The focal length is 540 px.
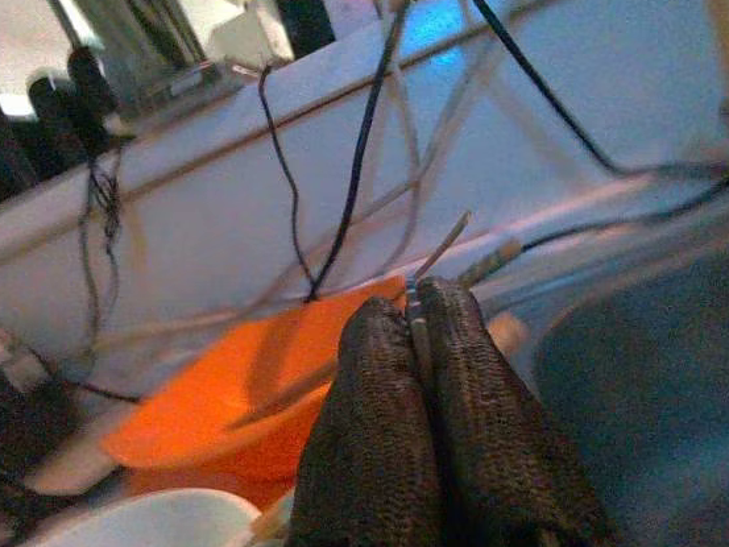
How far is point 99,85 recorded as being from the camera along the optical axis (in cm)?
51.7

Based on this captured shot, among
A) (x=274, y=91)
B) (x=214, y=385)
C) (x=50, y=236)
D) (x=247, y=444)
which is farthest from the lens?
(x=50, y=236)

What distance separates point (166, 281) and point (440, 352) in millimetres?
486

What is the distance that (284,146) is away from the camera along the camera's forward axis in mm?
456

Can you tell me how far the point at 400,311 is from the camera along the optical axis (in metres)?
0.09

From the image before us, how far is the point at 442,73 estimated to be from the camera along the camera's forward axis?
425 mm

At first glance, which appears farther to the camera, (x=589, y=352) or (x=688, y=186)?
(x=688, y=186)

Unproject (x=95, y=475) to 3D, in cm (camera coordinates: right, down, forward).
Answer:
(-21.0, 15.7, 41.1)

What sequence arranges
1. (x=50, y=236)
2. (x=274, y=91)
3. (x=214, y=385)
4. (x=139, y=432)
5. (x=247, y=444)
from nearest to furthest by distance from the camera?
(x=247, y=444), (x=139, y=432), (x=214, y=385), (x=274, y=91), (x=50, y=236)

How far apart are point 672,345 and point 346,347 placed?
1.155 ft

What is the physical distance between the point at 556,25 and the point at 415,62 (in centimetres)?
10.9

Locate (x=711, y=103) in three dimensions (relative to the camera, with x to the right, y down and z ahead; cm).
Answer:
(26.2, -12.9, 40.5)

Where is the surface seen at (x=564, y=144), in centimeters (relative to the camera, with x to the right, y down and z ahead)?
(16.1, -10.4, 43.2)

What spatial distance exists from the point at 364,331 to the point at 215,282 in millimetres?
448

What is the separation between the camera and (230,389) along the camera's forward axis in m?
0.38

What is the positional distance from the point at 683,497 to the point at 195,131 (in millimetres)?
465

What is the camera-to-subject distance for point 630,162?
426mm

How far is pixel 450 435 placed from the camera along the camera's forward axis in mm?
64

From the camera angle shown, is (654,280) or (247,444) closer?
(247,444)

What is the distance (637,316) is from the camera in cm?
35.9

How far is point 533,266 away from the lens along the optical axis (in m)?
0.44

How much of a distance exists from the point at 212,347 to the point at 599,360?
0.27 metres

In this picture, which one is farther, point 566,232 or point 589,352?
point 566,232
